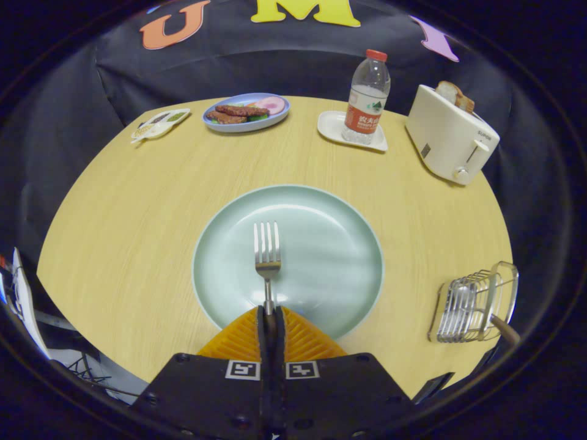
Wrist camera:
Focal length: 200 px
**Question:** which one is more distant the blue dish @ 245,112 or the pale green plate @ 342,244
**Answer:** the blue dish

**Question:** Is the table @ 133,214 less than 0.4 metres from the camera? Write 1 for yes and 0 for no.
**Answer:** 1

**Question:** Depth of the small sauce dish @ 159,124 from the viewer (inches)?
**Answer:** 15.2 inches

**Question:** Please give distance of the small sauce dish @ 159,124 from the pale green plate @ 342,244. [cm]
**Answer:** 56.3 centimetres

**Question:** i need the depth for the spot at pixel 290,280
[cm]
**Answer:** 20.3 centimetres

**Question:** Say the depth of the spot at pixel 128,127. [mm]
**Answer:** 455 millimetres

